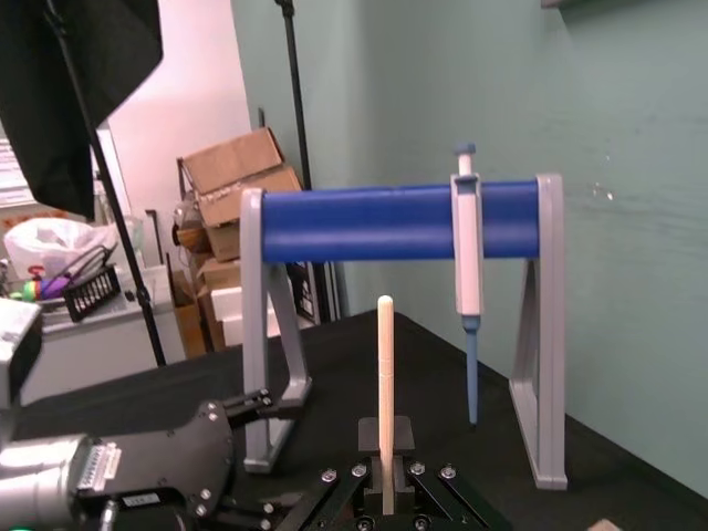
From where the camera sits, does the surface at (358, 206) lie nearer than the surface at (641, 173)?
Yes.
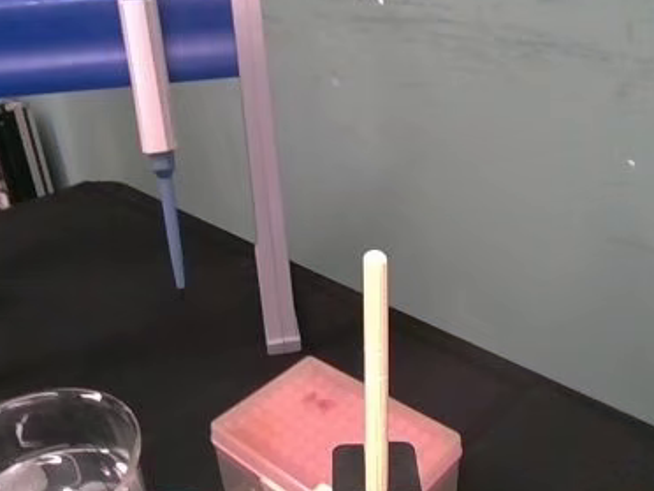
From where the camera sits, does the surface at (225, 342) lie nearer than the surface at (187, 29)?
No.
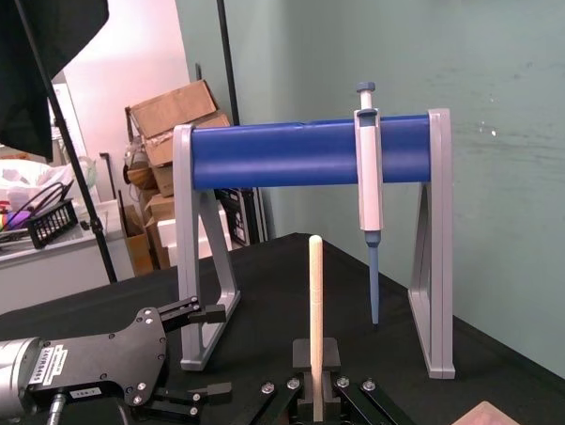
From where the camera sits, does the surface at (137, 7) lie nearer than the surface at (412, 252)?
No.
